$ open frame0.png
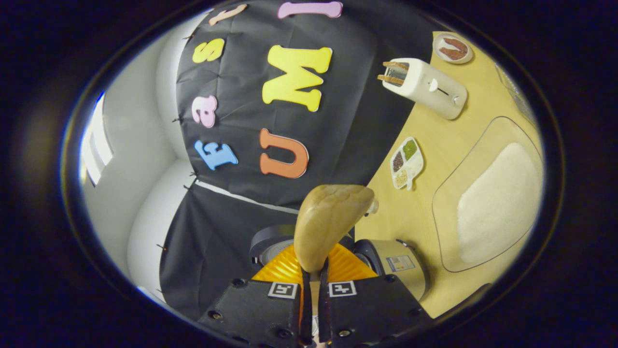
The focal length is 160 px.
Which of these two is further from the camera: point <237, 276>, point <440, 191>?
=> Of point <237, 276> and point <440, 191>, the more remote from the camera is point <237, 276>.
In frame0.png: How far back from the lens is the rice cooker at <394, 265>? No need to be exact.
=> The rice cooker at <394, 265> sits 21 cm from the camera.
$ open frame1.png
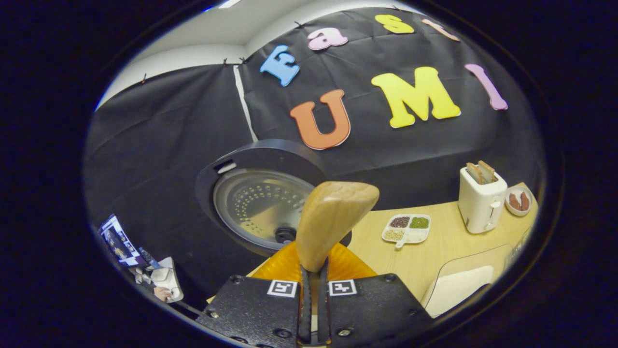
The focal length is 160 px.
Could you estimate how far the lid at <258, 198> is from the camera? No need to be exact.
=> The distance from the camera to the lid at <258, 198> is 21 cm.
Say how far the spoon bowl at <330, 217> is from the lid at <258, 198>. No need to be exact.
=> As the crow flies, the spoon bowl at <330, 217> to the lid at <258, 198> is 15 cm.
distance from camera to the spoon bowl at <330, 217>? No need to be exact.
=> From the lens, the spoon bowl at <330, 217> is about 8 cm away.
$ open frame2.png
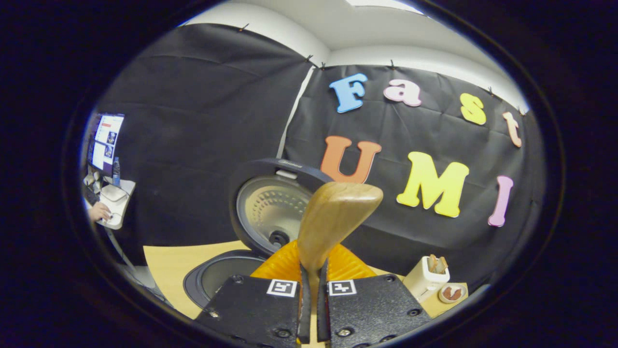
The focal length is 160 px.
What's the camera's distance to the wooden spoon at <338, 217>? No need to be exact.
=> Looking through the camera, the wooden spoon at <338, 217> is about 8 cm away.
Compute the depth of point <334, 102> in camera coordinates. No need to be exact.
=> Measured from the camera, point <334, 102> is 96 cm away.
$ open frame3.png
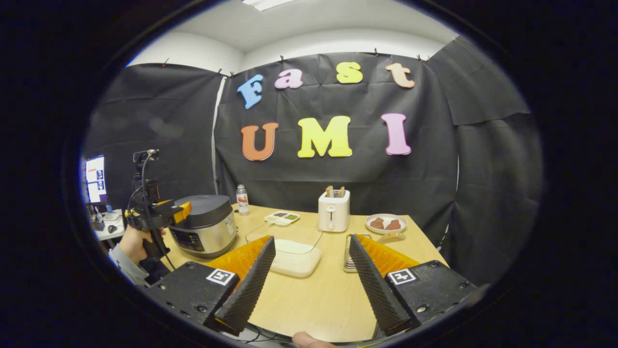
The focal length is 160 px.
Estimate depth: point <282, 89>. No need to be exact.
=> Looking through the camera, point <282, 89> is about 103 cm away.
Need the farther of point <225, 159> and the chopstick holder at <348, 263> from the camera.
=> Comparing the chopstick holder at <348, 263> and point <225, 159>, the more distant object is point <225, 159>.
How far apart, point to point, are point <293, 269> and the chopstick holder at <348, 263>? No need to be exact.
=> A string stretched from point <293, 269> to the chopstick holder at <348, 263> would measure 15 cm.
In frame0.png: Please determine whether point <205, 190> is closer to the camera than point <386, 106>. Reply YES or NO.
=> NO
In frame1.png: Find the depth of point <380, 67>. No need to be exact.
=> The distance from the camera to point <380, 67> is 50 cm.
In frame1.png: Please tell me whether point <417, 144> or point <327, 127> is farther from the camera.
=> Between point <417, 144> and point <327, 127>, the more distant from the lens is point <327, 127>.
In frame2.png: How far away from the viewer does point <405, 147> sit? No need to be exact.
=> The z-distance from the camera to point <405, 147> is 69 cm.
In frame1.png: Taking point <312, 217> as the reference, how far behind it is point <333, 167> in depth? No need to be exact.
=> The additional distance from the camera to point <333, 167>, beyond point <312, 217>, is 69 cm.
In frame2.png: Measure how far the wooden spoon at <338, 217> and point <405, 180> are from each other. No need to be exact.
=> The vector from the wooden spoon at <338, 217> to point <405, 180> has a length of 75 cm.
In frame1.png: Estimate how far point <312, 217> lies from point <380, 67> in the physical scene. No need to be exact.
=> The real-world distance between point <380, 67> and point <312, 217> is approximately 81 cm.
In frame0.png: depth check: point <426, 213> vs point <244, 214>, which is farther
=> Between point <426, 213> and point <244, 214>, the greater distance from the camera belongs to point <244, 214>.
